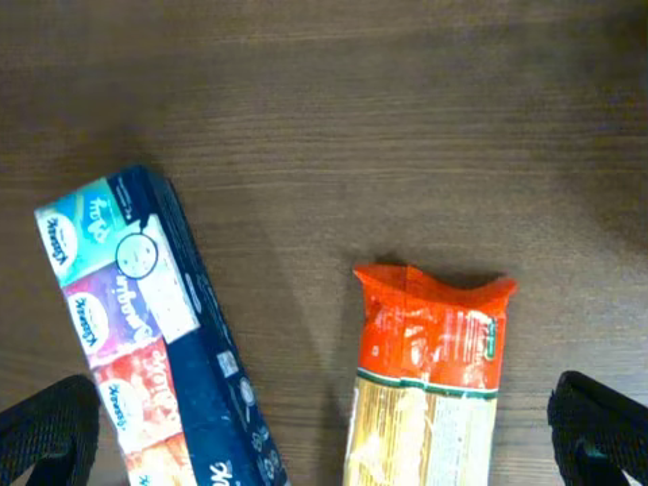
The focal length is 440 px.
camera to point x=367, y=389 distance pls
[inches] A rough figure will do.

10

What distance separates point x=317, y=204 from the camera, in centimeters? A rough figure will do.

30

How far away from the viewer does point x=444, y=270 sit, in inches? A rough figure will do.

11

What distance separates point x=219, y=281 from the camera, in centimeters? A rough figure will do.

31

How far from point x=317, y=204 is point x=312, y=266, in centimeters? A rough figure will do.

4

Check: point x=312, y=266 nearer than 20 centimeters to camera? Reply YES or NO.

NO

